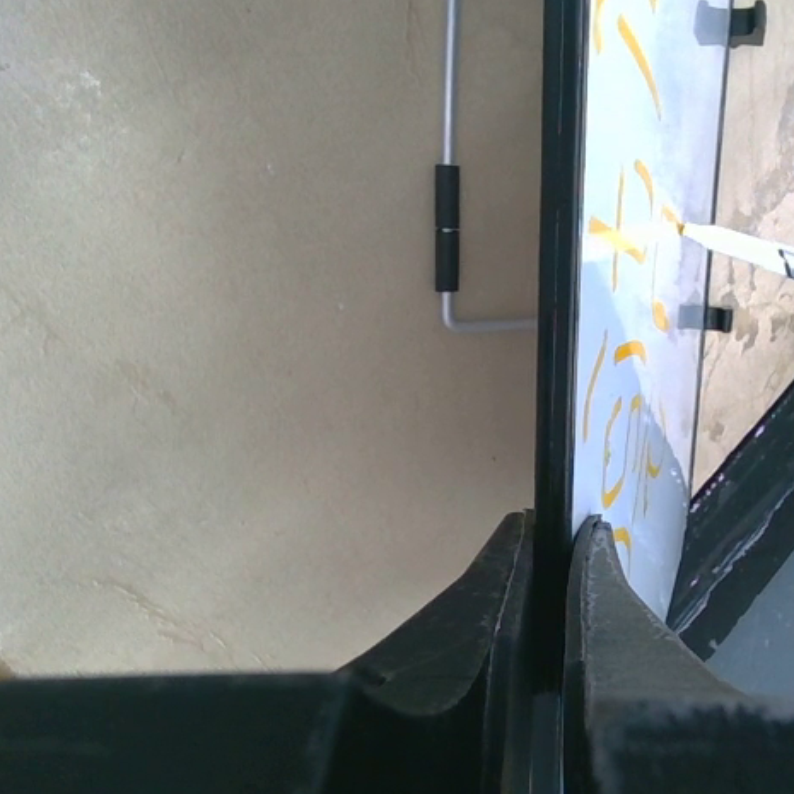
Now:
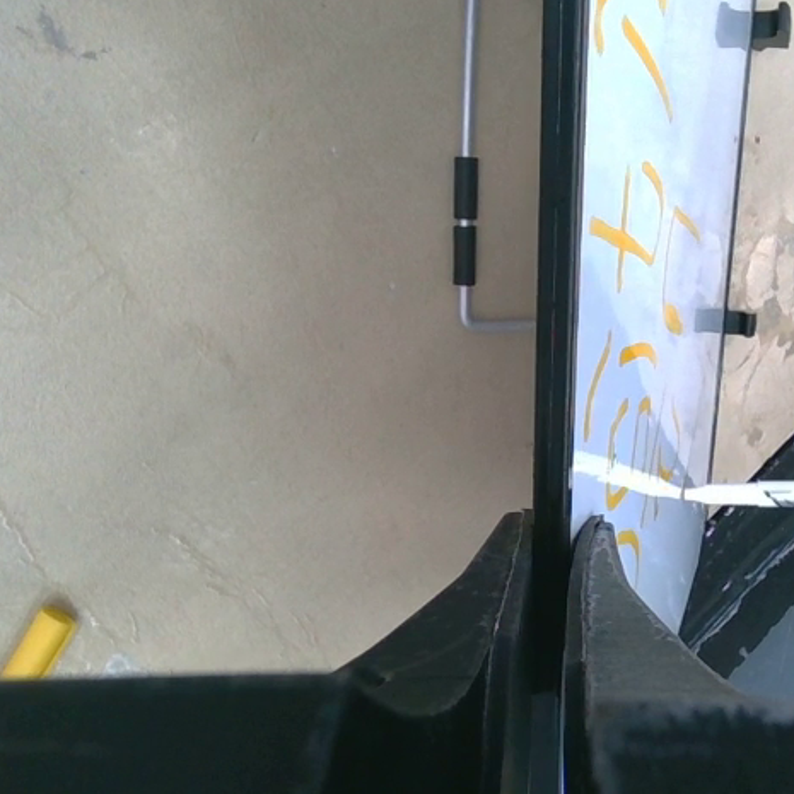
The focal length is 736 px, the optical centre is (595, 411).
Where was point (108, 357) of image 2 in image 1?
[32, 404]
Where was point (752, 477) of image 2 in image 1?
[715, 471]
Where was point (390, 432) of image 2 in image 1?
[346, 458]
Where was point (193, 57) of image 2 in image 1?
[106, 71]
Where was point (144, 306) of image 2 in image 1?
[69, 346]
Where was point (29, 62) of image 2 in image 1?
out of view
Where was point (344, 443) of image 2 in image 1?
[298, 473]
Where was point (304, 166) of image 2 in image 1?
[238, 185]
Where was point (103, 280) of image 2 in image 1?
[20, 321]
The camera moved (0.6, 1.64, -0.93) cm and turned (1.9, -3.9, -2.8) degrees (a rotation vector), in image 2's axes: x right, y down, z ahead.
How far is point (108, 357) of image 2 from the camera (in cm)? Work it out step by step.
Match in image 1: (32, 404)
Lens distortion: too large to triangulate
Depth ≈ 26.2 cm
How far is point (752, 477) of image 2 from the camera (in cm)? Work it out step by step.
Match in image 1: (715, 471)
Lens distortion: small
Without the rotation = (715, 471) rotated by (-1.9, 3.9, 2.8) degrees = (764, 504)
Disparity in y = 504 - 477 = 27 px
Pixels from centre = 504 - 411 = 93 px
Depth = (focal length × move down - pixels from centre × move ahead) / disparity = (736 × 1.64 - 93 × (-0.93)) / 27 = (1207.04 - (-86.49)) / 27 = 1293.53 / 27 = 47.9 cm
